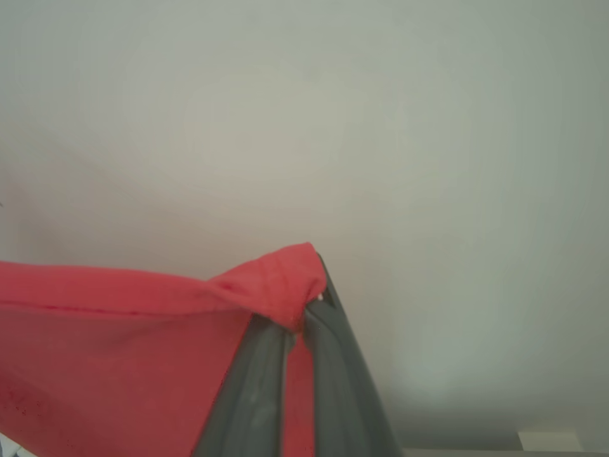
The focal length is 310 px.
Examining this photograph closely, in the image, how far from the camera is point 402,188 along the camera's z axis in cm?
23.3

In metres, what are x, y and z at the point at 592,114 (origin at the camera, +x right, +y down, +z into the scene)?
(0.191, -0.076, 0.197)

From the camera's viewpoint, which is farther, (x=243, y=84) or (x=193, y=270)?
(x=193, y=270)

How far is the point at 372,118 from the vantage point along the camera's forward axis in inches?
8.35

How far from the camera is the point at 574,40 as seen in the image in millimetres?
202

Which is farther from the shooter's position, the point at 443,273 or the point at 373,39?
the point at 443,273

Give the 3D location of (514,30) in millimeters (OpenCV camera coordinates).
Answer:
(132, -124, 193)

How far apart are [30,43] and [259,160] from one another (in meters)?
0.270

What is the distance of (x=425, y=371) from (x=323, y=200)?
237 millimetres

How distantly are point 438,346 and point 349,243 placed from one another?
15.8cm

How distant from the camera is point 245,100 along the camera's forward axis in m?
0.221

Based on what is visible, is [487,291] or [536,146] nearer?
[536,146]

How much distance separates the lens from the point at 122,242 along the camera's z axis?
1.000 ft

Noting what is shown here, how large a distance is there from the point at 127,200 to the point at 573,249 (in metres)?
0.378

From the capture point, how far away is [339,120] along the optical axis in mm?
216

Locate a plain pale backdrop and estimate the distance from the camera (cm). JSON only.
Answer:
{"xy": [475, 127], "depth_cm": 20.4}

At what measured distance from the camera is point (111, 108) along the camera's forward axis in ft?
0.850

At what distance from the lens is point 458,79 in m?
0.197
